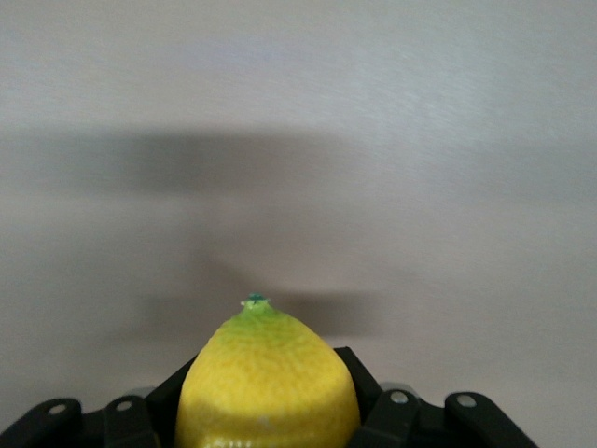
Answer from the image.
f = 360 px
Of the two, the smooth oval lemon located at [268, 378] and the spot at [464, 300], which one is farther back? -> the spot at [464, 300]
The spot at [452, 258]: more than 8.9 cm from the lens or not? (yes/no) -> yes
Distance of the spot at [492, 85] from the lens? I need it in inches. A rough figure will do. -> 7 in
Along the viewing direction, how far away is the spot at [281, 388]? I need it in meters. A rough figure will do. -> 0.10 m
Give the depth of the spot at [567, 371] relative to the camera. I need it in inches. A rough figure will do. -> 8 in
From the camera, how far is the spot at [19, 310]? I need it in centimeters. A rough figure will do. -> 21 cm
